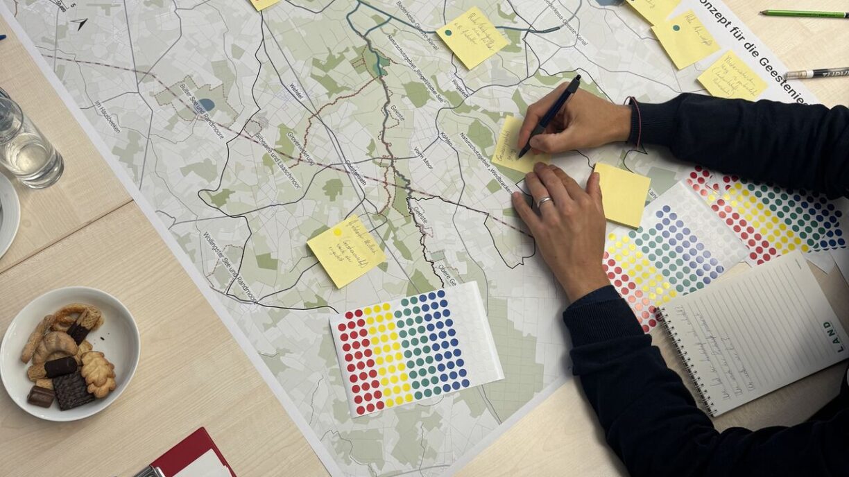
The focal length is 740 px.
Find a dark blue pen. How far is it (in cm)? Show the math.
Location: (552, 112)
Edges: (519, 156), (580, 75)
Span in the image = √((580 − 519)² + (156 − 75)²) = 101 px
Physical span ≈ 14.1 cm
Depth = focal length × physical span ÷ span in the image = 740 × 14.1 ÷ 101 = 103.3 cm
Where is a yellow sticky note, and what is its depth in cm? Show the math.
Location: (347, 250)
Edges: (306, 243), (386, 256)
Span in the image = √((386 − 306)² + (256 − 243)²) = 81 px
Physical span ≈ 10.7 cm
Depth = focal length × physical span ÷ span in the image = 740 × 10.7 ÷ 81 = 97.8 cm
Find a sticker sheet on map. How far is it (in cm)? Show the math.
Location: (415, 348)
Edges: (340, 367), (490, 331)
Span in the image = √((490 − 340)² + (367 − 331)²) = 154 px
Physical span ≈ 20.0 cm
Depth = focal length × physical span ÷ span in the image = 740 × 20.0 ÷ 154 = 96.1 cm
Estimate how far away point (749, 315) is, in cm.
101.1
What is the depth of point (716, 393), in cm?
98.3
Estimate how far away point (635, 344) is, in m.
0.959
